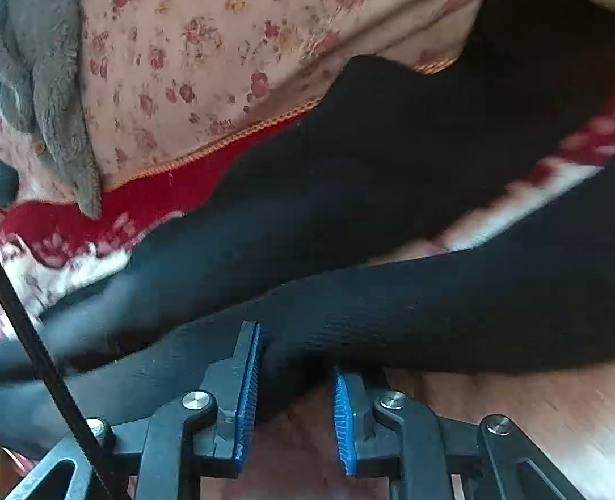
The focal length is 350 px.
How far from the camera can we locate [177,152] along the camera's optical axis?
1.276 feet

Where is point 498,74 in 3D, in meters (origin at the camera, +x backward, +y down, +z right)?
(-0.172, -0.107, 0.120)

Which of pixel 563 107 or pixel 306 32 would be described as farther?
pixel 306 32

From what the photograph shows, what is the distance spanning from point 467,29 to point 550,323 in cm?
21.4

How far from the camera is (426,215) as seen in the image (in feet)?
0.543

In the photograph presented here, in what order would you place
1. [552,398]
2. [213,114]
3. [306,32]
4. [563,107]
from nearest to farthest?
[552,398], [563,107], [306,32], [213,114]

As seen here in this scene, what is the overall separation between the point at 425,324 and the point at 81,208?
0.557 metres

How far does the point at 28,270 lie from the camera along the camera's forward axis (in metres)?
0.514

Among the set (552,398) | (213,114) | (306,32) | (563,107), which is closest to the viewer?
(552,398)

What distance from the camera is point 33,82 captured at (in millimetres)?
373

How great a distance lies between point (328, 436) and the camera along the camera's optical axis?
13.5 centimetres

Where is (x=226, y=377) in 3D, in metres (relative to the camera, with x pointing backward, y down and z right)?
(-0.090, 0.035, -0.022)

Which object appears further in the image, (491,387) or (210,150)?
(210,150)

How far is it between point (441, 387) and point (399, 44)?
23.5 centimetres

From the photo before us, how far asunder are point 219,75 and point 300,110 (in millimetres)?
90

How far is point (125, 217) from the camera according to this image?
0.425 metres

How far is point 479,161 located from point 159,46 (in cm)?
33.6

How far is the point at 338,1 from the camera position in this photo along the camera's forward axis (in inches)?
8.61

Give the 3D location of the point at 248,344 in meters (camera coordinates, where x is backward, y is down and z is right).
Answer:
(-0.106, 0.030, -0.018)

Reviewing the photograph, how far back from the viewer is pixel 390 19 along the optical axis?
212mm

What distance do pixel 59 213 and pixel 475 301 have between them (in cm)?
70.7

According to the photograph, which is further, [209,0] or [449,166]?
[209,0]

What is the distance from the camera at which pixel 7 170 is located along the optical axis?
81.8cm
